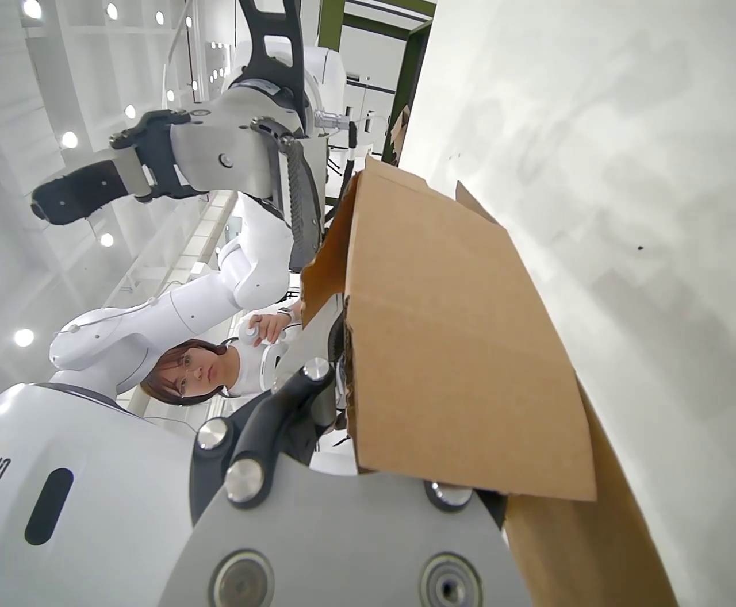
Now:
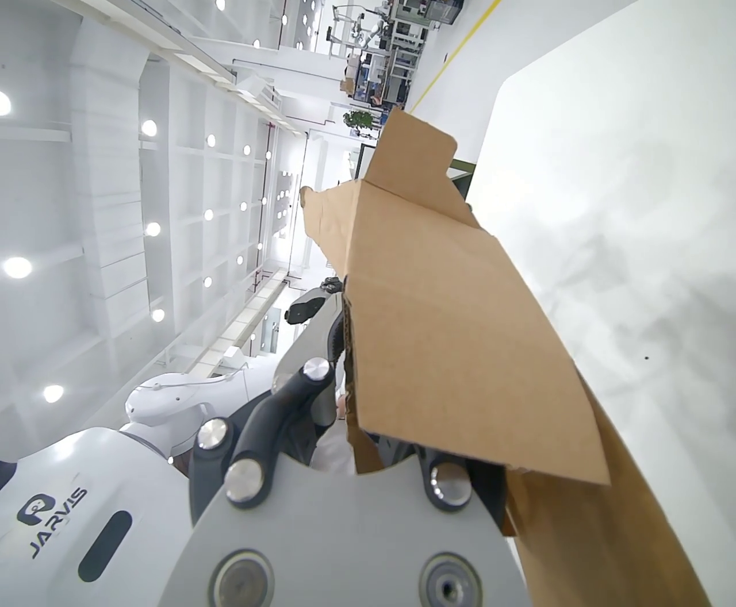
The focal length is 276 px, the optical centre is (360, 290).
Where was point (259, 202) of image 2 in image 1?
[189, 88]
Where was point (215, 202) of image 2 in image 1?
[134, 94]
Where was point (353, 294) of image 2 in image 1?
moved
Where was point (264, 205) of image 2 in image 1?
[195, 91]
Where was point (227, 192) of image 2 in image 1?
[146, 79]
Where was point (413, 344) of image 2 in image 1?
moved
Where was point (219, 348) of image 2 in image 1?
[184, 266]
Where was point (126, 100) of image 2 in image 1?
out of view
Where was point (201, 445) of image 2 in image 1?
on the gripper
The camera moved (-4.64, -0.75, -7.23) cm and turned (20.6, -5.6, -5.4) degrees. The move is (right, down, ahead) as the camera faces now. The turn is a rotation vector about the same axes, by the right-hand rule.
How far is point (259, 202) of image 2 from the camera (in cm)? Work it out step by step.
Same point in image 1: (189, 88)
Lens distortion: too large to triangulate
Estimated depth: about 670.4 cm
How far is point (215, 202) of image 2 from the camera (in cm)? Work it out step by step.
Same point in image 1: (134, 94)
Lens distortion: too large to triangulate
Estimated depth: about 528.0 cm
